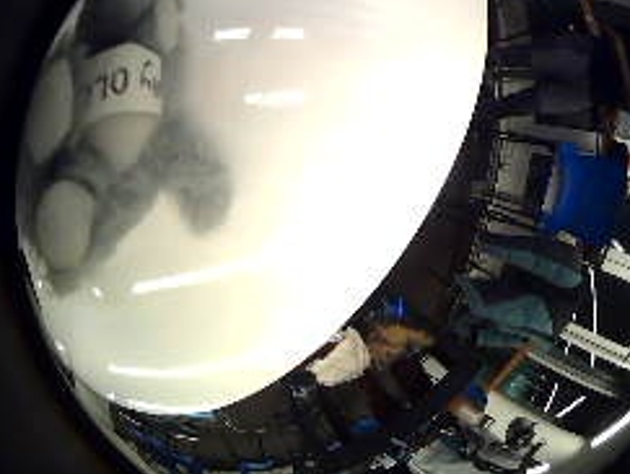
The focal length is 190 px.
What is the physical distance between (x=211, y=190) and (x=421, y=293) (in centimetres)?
187.9

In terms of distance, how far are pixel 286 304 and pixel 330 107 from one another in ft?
0.398

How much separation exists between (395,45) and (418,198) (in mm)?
111

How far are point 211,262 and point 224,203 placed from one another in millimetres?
34

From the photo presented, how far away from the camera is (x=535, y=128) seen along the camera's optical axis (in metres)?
0.858

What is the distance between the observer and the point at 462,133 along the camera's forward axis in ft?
0.387

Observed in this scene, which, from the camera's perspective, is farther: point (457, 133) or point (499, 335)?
point (499, 335)

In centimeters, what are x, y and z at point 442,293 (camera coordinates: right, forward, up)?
(130.6, 177.5, -67.5)

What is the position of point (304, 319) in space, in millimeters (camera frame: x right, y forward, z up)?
(-9, 141, -60)

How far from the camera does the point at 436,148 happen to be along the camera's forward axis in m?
0.116

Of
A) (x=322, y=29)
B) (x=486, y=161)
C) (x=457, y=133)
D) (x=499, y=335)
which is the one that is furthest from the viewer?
(x=486, y=161)

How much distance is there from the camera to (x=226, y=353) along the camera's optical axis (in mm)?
133

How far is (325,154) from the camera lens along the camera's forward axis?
9.6 centimetres

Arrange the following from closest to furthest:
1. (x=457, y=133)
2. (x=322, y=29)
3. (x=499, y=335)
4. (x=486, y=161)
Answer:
(x=322, y=29) < (x=457, y=133) < (x=499, y=335) < (x=486, y=161)

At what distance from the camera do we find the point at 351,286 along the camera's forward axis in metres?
0.143

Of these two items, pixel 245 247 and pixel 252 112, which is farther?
pixel 245 247

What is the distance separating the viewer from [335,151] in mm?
97

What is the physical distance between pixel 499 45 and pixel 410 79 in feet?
7.274

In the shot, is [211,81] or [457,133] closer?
[211,81]

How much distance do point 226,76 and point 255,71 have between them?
1.3cm

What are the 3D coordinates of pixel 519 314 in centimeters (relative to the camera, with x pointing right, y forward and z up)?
(90.1, 55.7, -43.7)

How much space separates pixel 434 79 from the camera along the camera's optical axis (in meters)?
0.090

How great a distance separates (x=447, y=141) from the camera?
11.6cm
